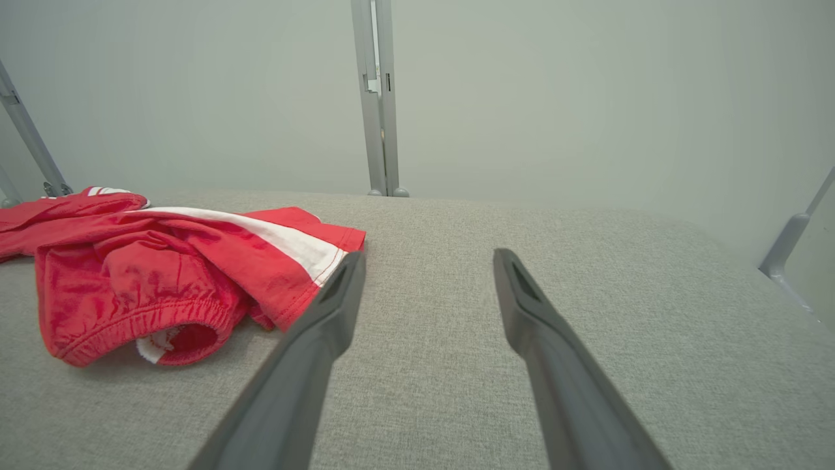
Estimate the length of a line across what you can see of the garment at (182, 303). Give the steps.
Actual span ≈ 11.2 cm
Endpoints: (182, 207), (182, 363)
Span in the image = 363 − 207 = 156 px
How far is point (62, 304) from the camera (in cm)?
20.6
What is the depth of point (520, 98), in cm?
66.2
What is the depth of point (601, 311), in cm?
26.2
